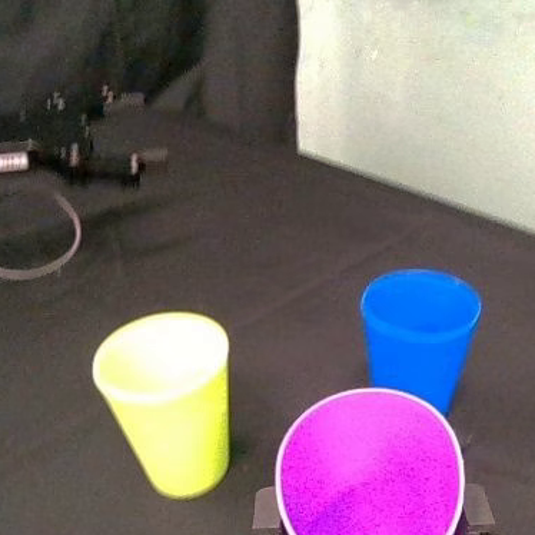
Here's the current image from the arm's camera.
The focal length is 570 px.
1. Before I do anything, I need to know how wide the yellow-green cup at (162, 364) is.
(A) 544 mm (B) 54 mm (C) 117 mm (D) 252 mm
(B)
